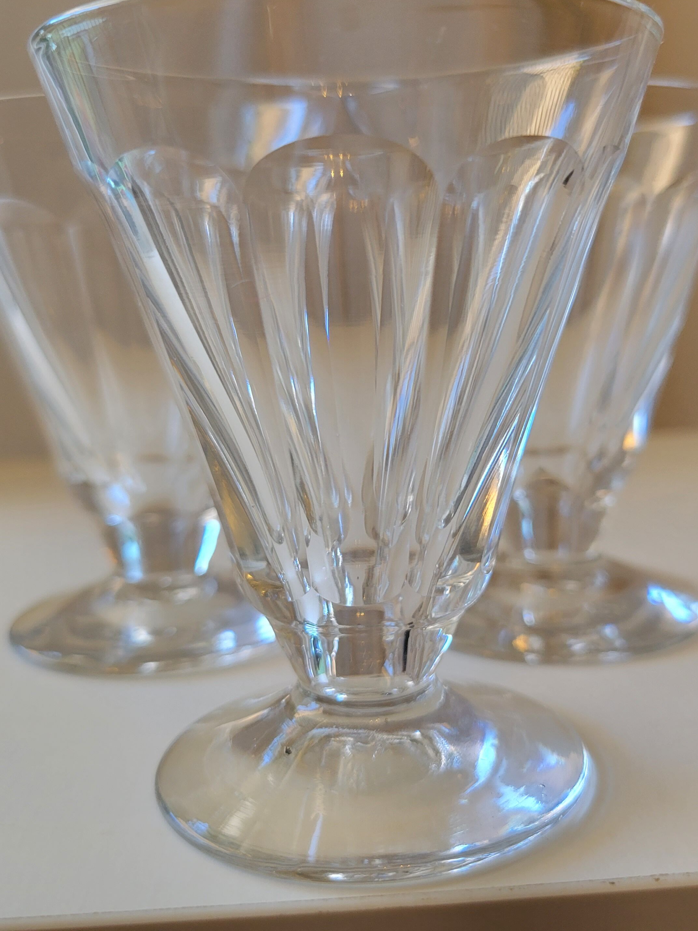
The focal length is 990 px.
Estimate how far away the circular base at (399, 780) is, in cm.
14.5
